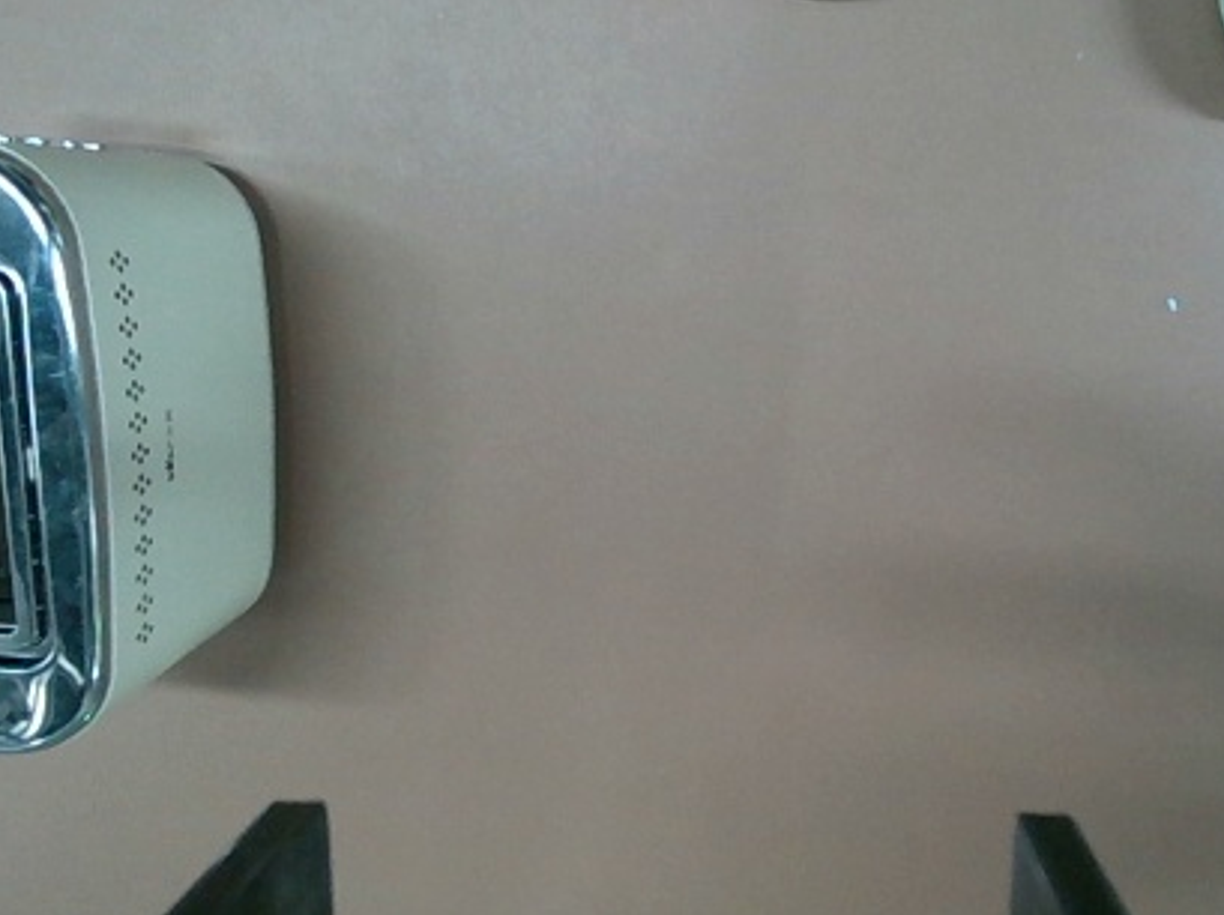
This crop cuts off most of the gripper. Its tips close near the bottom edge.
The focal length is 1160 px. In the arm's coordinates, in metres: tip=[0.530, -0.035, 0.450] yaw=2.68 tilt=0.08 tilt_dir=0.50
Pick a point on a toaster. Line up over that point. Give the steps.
Toaster: at (49, 303)
Going straight down, the gripper lands at: (765, 425)
Error right in the picture ≈ -0.265 m
Error up in the picture ≈ 0.074 m
Picture right, in the arm's axes = (cos(yaw), sin(yaw)) = (cos(2.68), sin(2.68)) = (-0.895, 0.445)
Picture up, in the arm's axes = (-sin(yaw), cos(yaw)) = (-0.445, -0.895)
Move = error right × picture right + error up × picture up = -0.265 × (-0.895, 0.445) + 0.074 × (-0.445, -0.895) = (0.204, -0.184) m
Goal = tip + move = (0.530, -0.035) + (0.204, -0.184) = (0.734, -0.219) m
Distance to move = √(0.204² + (-0.184)²) = 0.275 m
Already lined up (within 0.02 m)? 0.275 ≥ 0.02, so no
